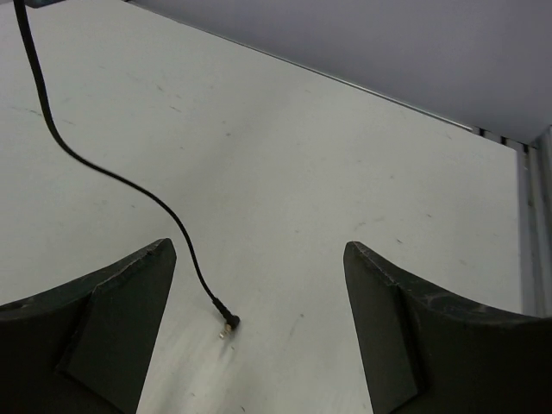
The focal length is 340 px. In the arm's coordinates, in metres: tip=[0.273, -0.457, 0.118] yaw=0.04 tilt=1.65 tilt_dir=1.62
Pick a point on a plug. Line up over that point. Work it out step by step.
Plug: pixel (231, 321)
Spot straight below the gripper: (238, 339)
Gap right in the picture ≈ -0.006 m
Gap up in the picture ≈ 0.011 m
Picture right, in the arm's axes = (cos(yaw), sin(yaw)) = (cos(0.04), sin(0.04)) = (0.999, 0.040)
Picture up, in the arm's axes = (-sin(yaw), cos(yaw)) = (-0.040, 0.999)
Move = gap right × picture right + gap up × picture up = -0.006 × (0.999, 0.040) + 0.011 × (-0.040, 0.999) = (-0.006, 0.011) m
Goal = tip + move = (0.273, -0.457) + (-0.006, 0.011) = (0.267, -0.446) m
Length of the move = √((-0.006)² + 0.011²) = 0.013 m
Already lined up (within 0.02 m)? 0.013 < 0.02, so yes
